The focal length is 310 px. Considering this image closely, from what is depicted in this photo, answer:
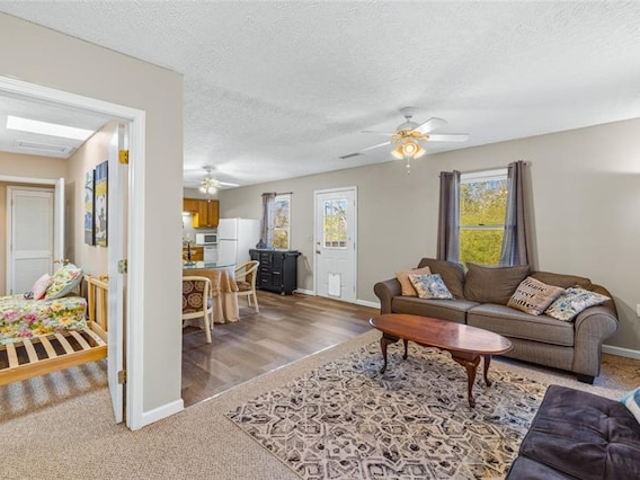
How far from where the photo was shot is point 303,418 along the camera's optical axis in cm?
219

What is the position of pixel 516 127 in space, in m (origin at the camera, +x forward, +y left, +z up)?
(3.60, -2.25, 1.28)

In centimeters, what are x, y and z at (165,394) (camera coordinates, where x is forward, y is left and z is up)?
(218, 112, -112)

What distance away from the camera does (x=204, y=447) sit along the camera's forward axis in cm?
188

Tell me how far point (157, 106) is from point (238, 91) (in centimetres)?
77

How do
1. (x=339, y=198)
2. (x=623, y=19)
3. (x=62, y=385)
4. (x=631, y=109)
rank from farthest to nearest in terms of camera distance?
(x=339, y=198), (x=631, y=109), (x=62, y=385), (x=623, y=19)

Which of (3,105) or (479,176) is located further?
(479,176)

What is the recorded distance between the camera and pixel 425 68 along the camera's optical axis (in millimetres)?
2260

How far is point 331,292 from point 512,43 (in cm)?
480

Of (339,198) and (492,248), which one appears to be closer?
(492,248)

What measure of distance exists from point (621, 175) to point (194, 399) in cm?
475

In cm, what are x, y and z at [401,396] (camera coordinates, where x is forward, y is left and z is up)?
(251, -66, -127)

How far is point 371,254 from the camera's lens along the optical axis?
5503 mm

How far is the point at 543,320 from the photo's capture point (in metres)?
3.05

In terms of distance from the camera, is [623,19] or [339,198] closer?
[623,19]

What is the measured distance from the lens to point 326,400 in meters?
2.43

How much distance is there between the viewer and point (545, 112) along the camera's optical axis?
3.13m

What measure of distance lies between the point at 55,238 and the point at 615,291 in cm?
732

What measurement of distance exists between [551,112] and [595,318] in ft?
6.55

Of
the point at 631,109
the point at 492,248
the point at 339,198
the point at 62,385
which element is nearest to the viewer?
the point at 62,385

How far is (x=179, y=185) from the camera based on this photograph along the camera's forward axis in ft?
7.29

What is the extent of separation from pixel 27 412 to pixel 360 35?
3.47m

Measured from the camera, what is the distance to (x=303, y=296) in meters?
6.31
